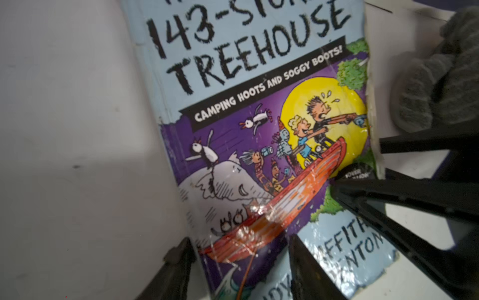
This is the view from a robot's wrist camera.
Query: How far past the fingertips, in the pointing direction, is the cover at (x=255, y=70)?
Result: approximately 42 mm
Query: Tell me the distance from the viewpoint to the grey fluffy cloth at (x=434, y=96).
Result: approximately 152 mm
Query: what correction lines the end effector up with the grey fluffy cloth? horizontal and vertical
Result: 178 mm right, then 59 mm up
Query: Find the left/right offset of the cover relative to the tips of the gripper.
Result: 9 mm right
